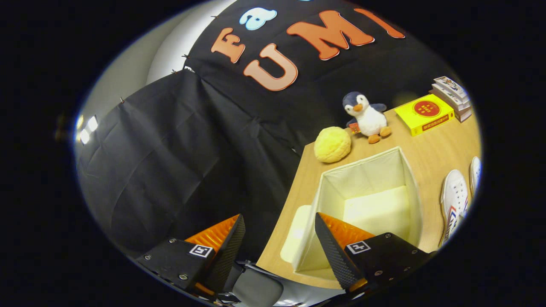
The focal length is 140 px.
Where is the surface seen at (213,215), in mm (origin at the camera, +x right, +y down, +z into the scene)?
(-389, 389, 720)

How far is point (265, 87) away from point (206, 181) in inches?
29.74

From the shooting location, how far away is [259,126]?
1.003 meters

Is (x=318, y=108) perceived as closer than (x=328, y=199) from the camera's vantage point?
No

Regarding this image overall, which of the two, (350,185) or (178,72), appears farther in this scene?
(178,72)

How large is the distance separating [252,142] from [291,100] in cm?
43.6

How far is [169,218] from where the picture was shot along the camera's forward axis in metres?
0.521

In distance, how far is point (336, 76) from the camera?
55.1 cm

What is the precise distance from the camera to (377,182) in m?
0.278

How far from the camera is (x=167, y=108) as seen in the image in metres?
0.651

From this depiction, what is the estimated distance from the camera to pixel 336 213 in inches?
11.98

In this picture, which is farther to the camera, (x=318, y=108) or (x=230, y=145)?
(x=230, y=145)

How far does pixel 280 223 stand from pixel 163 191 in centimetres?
63.7

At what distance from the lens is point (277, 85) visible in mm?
729

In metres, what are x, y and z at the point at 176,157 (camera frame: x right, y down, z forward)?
(-0.574, -0.007, 0.651)

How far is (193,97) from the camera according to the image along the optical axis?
76.6 cm

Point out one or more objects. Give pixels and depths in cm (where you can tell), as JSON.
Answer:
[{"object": "shoes", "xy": [454, 200]}, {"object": "storage box", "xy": [376, 188], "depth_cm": 29.4}, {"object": "ball", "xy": [332, 145], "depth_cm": 50.6}, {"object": "counter", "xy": [431, 146]}, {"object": "penguin toy", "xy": [366, 116], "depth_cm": 42.2}, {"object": "flat carton", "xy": [424, 114]}]

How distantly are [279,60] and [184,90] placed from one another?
71.1 cm
